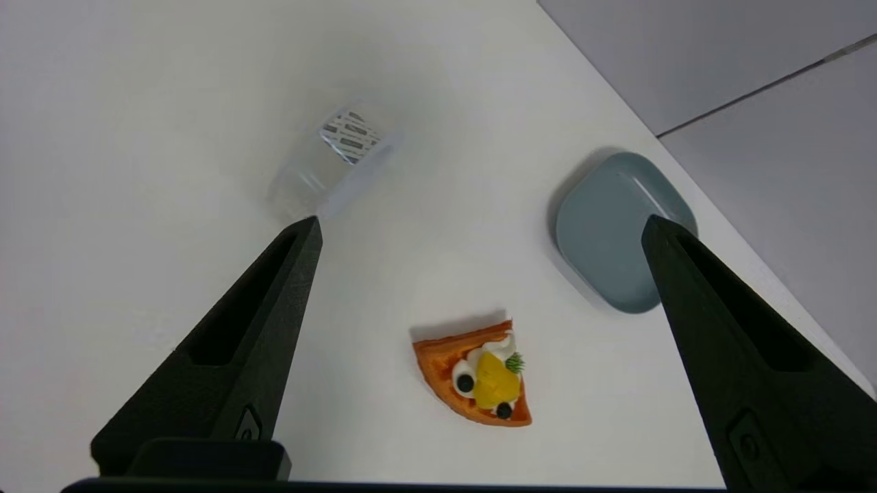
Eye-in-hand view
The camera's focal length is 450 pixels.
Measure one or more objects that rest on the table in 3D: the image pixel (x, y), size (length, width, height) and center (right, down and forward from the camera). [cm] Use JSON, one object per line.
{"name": "clear plastic box", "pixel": [336, 158], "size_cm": [12.5, 4.8, 10.0], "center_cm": [-6.4, -6.6, 32.4]}

